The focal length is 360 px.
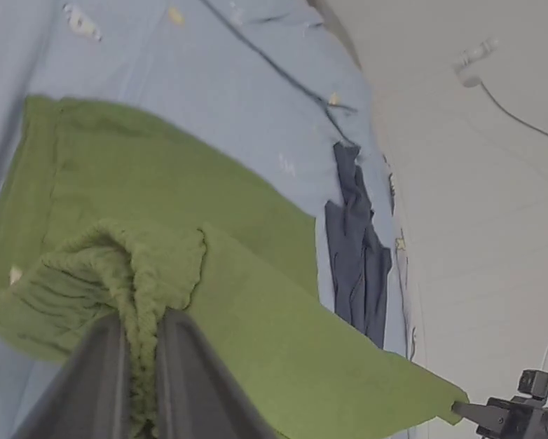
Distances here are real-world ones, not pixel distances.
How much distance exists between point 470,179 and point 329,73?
635 millimetres

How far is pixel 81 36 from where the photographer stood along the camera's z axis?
0.290 meters

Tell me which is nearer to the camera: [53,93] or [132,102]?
[53,93]

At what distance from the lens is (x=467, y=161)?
3.986ft

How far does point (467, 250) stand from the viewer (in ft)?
3.686

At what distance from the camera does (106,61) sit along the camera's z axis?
0.315 meters

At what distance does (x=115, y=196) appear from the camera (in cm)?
27.0

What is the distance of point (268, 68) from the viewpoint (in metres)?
0.693

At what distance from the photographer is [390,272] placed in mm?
1070

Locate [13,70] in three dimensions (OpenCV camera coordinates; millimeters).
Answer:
(-199, -113, 215)

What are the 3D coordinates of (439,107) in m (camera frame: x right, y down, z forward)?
(0.637, -0.381, 1.344)

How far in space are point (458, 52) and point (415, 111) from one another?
313 mm

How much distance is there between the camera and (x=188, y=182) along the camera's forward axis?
36.4 centimetres

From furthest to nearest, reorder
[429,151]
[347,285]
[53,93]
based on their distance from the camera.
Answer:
[429,151] > [347,285] > [53,93]

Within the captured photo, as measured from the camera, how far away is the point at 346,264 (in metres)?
0.738

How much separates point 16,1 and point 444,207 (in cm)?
126.9

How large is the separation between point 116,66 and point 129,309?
322 mm

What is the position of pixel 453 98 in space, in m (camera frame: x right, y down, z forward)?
(0.691, -0.406, 1.320)

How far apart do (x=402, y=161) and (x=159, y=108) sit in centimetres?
115.4

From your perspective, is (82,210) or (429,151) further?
(429,151)

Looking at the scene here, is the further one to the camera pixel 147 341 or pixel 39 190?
pixel 39 190

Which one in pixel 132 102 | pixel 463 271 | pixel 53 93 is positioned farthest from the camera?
pixel 463 271

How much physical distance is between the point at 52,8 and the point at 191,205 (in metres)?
0.244
